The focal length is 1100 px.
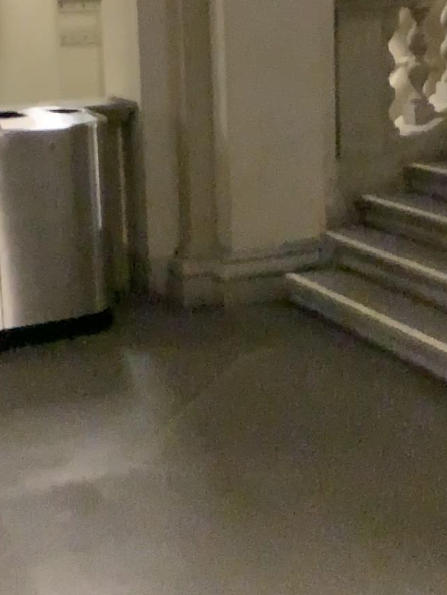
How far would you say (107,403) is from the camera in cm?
427

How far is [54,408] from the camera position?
4236 millimetres

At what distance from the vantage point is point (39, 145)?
15.9 ft

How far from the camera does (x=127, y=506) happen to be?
11.3ft

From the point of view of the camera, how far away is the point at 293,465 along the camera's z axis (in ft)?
12.1

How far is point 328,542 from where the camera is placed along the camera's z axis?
125 inches
